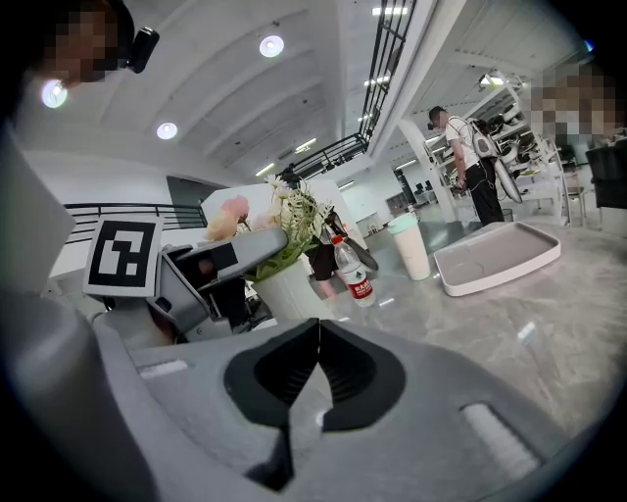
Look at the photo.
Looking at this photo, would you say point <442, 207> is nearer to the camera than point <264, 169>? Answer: Yes
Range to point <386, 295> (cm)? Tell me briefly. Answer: Point <386, 295> has a depth from the camera of 42.3 centimetres.
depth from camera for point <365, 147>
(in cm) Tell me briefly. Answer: Point <365, 147> appears at a camera distance of 470.7 centimetres.
